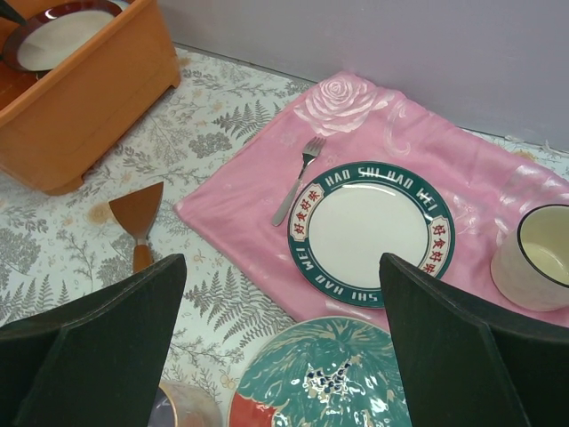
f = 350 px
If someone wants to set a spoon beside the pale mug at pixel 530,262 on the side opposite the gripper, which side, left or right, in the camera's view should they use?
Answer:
Right.
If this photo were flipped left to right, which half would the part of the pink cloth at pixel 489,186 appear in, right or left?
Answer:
Left.
